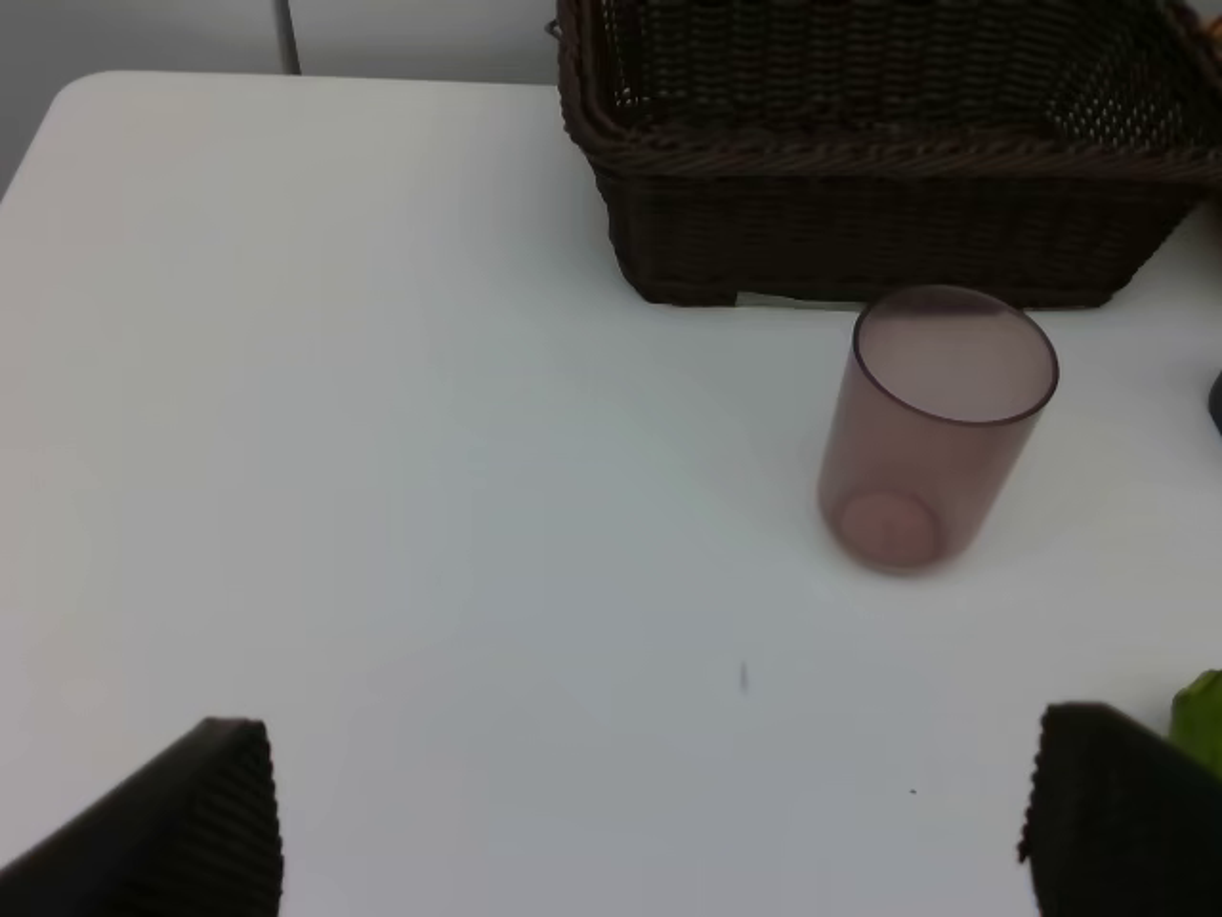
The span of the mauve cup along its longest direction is 0.106 meters.
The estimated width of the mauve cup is 0.066 meters.
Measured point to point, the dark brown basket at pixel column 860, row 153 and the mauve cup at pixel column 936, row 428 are 0.137 meters apart.
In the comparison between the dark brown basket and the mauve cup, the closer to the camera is the mauve cup.
